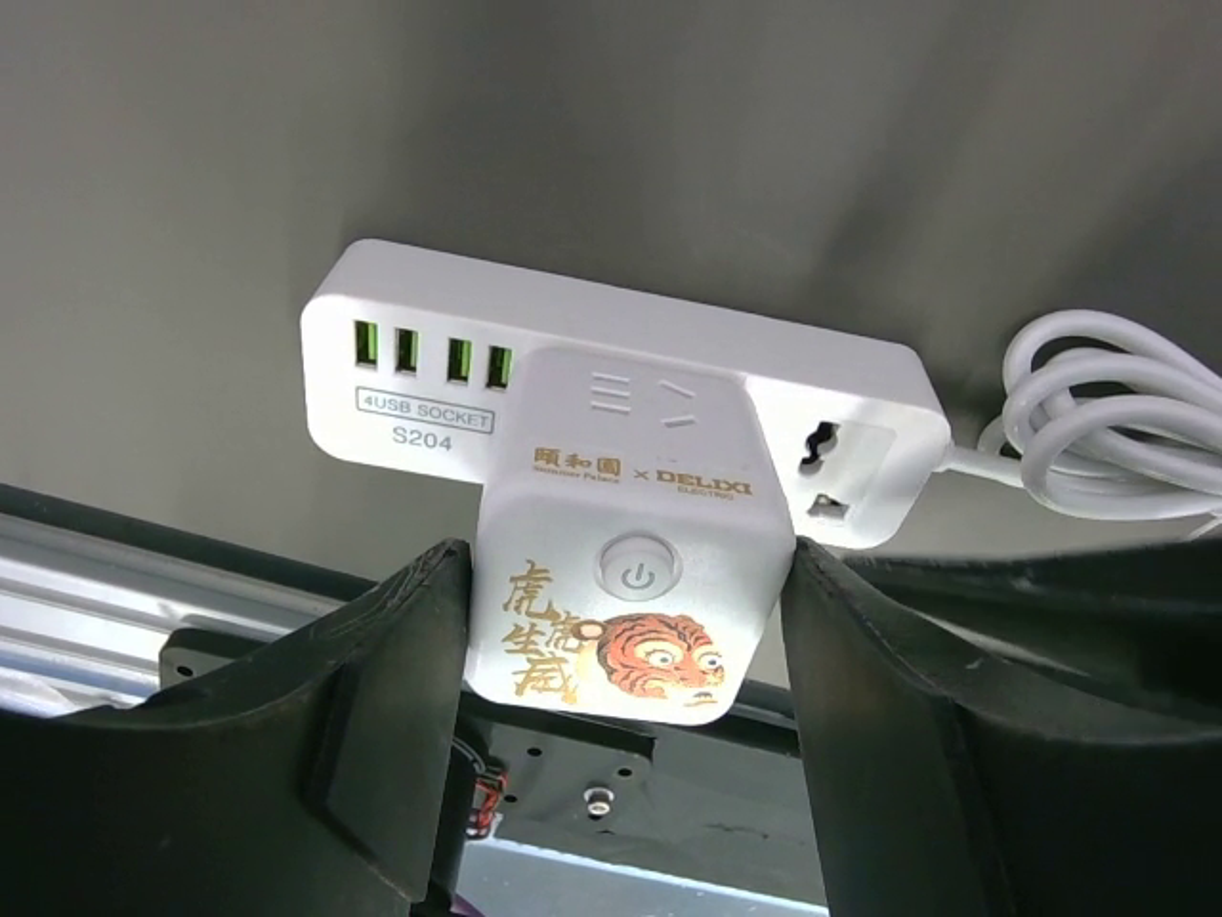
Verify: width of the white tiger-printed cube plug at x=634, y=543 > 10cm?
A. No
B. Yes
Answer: A.
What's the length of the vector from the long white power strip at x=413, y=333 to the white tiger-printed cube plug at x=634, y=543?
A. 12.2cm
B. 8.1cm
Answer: B.
